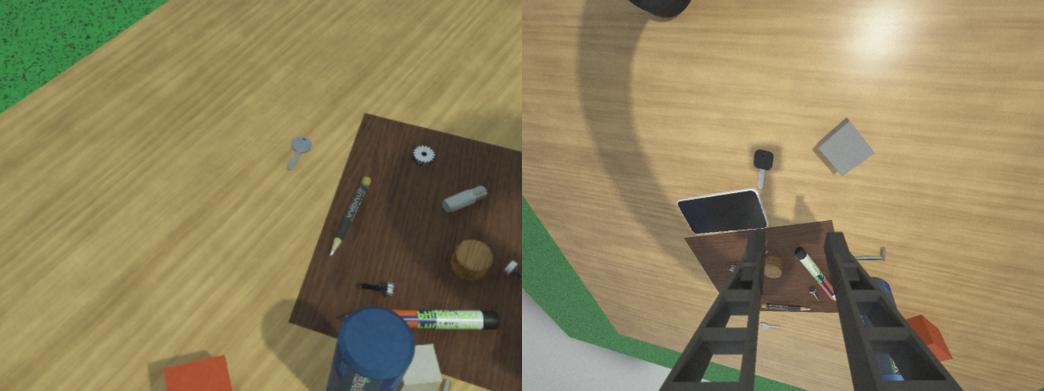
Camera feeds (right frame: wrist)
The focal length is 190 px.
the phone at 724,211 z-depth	30.5 centimetres
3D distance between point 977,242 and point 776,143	30.2 centimetres
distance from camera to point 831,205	27.1 centimetres
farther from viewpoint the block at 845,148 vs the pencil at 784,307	the pencil
